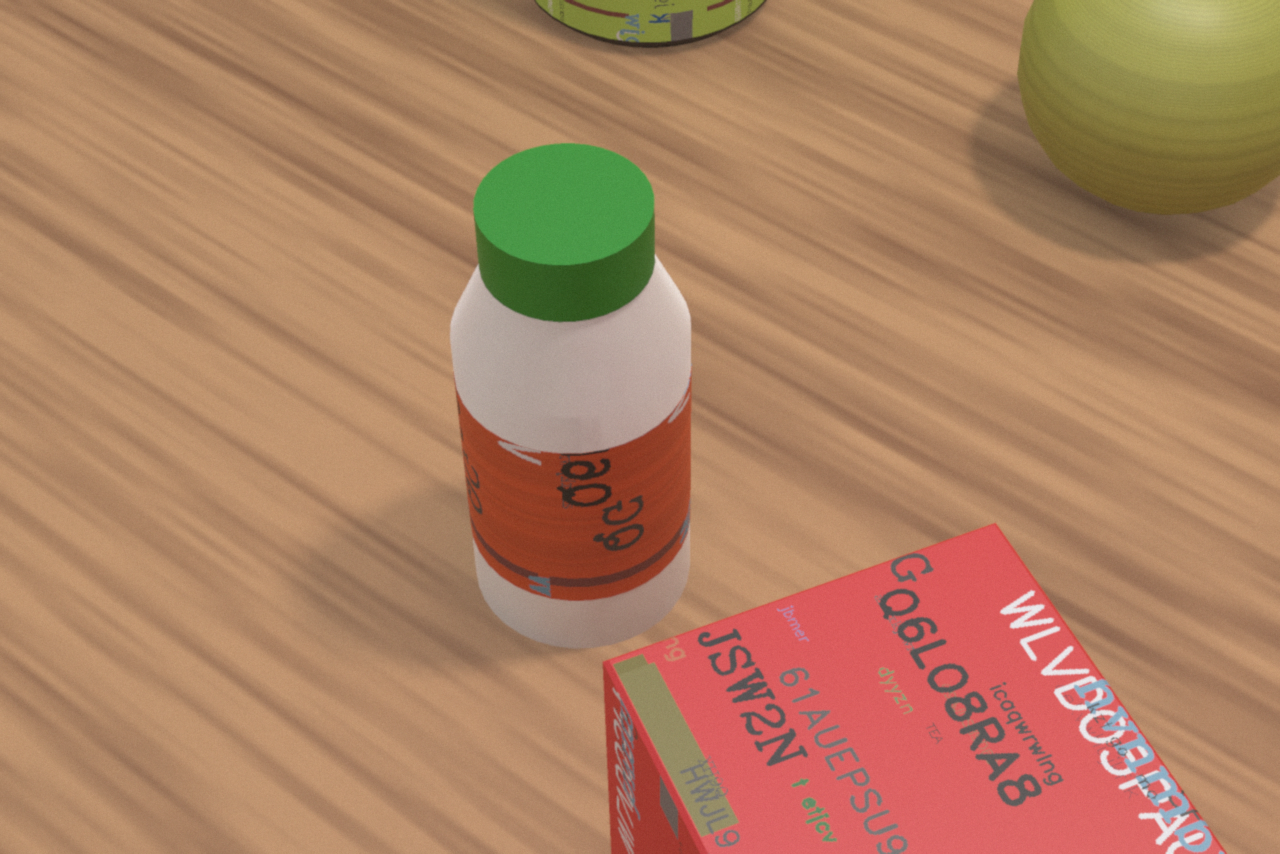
Question: Tell which is farther away: the bottle located at x=574, y=400 or the spot at pixel x=1008, y=57.
a: the bottle located at x=574, y=400 b: the spot at pixel x=1008, y=57
Answer: b

Question: Between the spot at pixel x=942, y=579 and the spot at pixel x=1002, y=32, which is at greater depth?
a: the spot at pixel x=1002, y=32 b: the spot at pixel x=942, y=579
Answer: a

Question: I want to know how far the bottle located at x=574, y=400 is from the spot at pixel x=942, y=579.
a: 73mm b: 52mm
Answer: a

